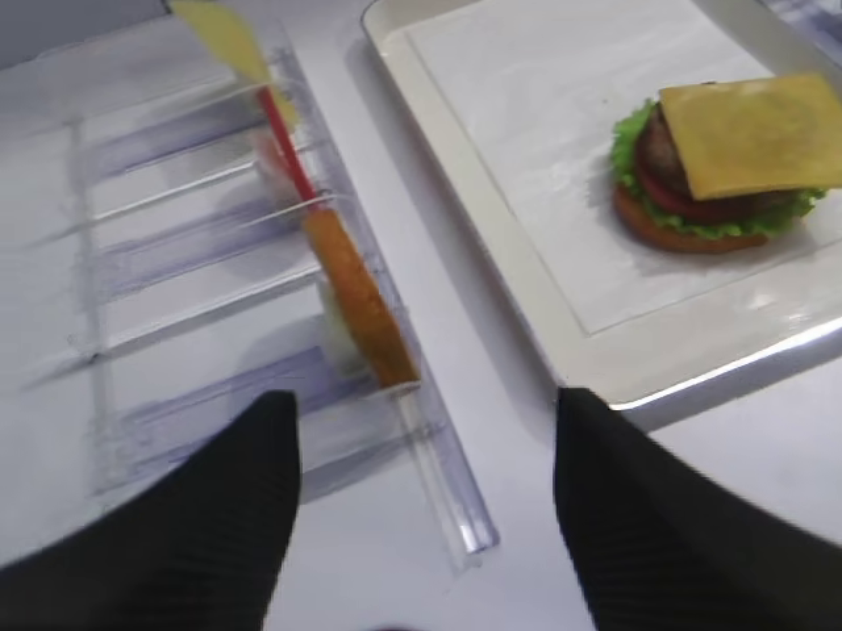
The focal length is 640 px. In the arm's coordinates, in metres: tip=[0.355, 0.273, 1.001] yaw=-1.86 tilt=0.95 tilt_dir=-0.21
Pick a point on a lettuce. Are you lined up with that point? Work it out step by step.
Lettuce: pixel (770, 224)
Going straight down, the gripper lands at: (472, 587)
Error right in the image ≈ 0.168 m
Error up in the image ≈ 0.168 m
Image right, in the arm's axes = (cos(yaw), sin(yaw)) = (cos(-1.86), sin(-1.86)) = (-0.285, -0.958)
Image up, in the arm's axes = (-sin(yaw), cos(yaw)) = (0.958, -0.285)
Move = error right × image right + error up × image up = 0.168 × (-0.285, -0.958) + 0.168 × (0.958, -0.285) = (0.113, -0.209) m
Target = tip + move = (0.355, 0.273) + (0.113, -0.209) = (0.468, 0.064) m
Distance to move = √(0.113² + (-0.209)²) = 0.238 m
Lined up (within 0.02 m)? 0.238 ≥ 0.02, so no
